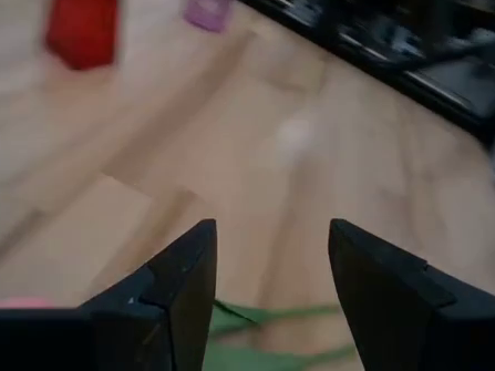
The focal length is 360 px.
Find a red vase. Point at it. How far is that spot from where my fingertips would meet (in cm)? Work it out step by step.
Where the fingertips would meet: at (275, 237), depth ≈ 11.0 cm
Red vase: at (81, 32), depth ≈ 30.9 cm
Ahead = object depth - fingertip depth = 30.9 - 11.0 = 19.9 cm
Right of the fingertips ≈ -15.0 cm
Down from the fingertips ≈ -14.2 cm
Total distance = sqrt(ahead^2 + right^2 + down^2) = sqrt(19.9^2 + (-15.0)^2 + (-14.2)^2) = 28.7 cm
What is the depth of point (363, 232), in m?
0.095
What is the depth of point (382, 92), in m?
0.648
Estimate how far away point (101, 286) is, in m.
0.202
